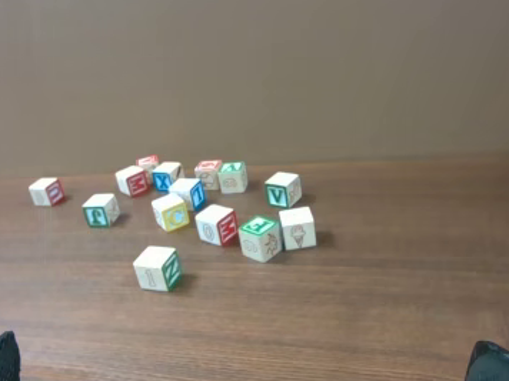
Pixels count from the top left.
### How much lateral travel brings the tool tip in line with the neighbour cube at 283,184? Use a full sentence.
The off-center distance of the neighbour cube at 283,184 from the gripper centerline is 0.043 metres to the right.

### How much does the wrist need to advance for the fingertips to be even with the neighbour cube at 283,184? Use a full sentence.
The forward distance from the fingertips along the approach axis to the neighbour cube at 283,184 is 0.402 metres.

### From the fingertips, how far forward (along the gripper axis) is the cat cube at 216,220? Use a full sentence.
The forward offset of the cat cube at 216,220 from the gripper's fingertips along the gripper's pointing direction is 0.343 metres.

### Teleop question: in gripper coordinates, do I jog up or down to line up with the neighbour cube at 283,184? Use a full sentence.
In the tool frame, the vertical direction toward the neighbour cube at 283,184 is down.

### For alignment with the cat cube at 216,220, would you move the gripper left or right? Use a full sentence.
Relative to the end effector, the cat cube at 216,220 falls on the left.

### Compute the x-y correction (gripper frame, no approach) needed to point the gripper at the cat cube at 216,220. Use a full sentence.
To center the cat cube at 216,220 on the tool axis, the gripper moves 0.029 metres to the left and 0.149 metres down.

